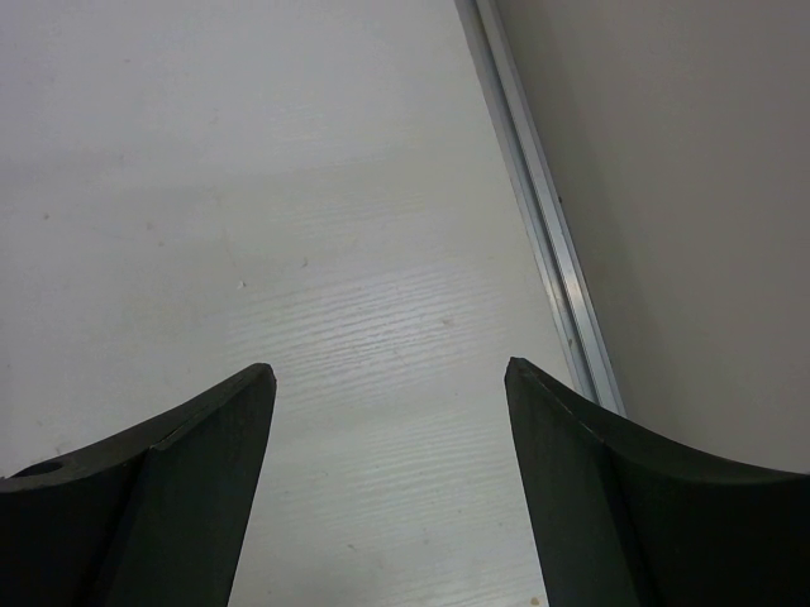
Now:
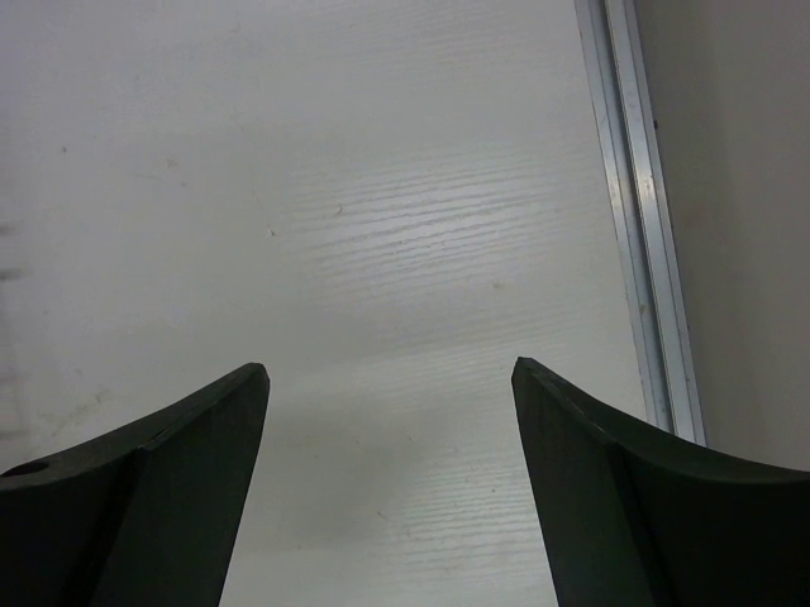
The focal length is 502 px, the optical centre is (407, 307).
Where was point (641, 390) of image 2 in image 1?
hidden
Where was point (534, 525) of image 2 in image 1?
[500, 545]
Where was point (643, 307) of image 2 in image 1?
[571, 341]
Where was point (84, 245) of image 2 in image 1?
[58, 300]
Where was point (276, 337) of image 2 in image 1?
hidden
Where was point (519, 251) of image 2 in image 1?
[463, 293]
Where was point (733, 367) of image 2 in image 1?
[651, 387]
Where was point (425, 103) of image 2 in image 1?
[377, 178]
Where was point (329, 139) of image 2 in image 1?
[296, 206]
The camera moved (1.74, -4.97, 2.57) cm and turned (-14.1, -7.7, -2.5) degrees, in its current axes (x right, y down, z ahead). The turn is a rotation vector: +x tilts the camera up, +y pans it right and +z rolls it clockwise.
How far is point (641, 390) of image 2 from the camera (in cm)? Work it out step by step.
Match in image 1: hidden, so can't triangulate
Depth by eye ≈ 25.5 cm
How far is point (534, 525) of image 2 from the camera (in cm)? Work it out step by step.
Match in image 1: (500, 545)
Lens distortion: small
Without the rotation = (500, 545) rotated by (14.1, 7.7, 2.5) degrees = (554, 417)
Shift in y = 417 - 525 = -108 px
Pixels from centre = 417 - 307 = 110 px
Depth = (focal length * move down - pixels from centre * move ahead) / shift = (502 * (-4.97) - 110 * 2.57) / (-108) = (-2494.94 - 282.7) / (-108) = -2777.64 / (-108) = 25.7 cm
